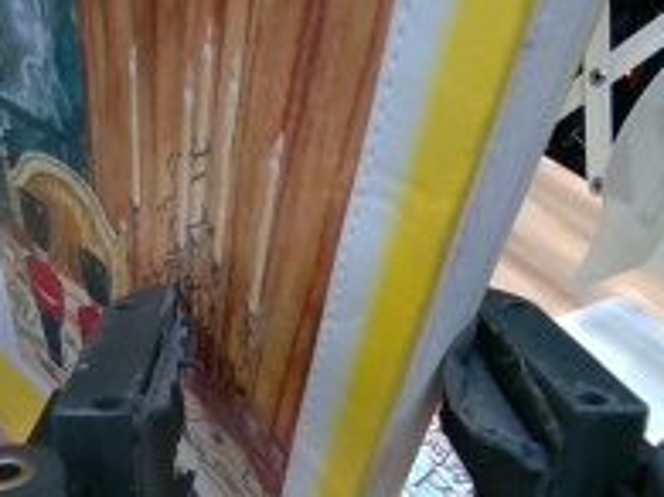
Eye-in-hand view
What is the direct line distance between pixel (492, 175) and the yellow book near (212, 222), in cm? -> 4.1 cm
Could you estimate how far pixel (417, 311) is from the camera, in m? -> 0.072 m
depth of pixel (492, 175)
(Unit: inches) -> 2.9 in
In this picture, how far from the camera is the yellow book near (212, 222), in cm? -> 9.9 cm
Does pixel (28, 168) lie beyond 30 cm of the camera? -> Nope
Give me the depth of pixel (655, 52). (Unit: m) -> 0.429 m
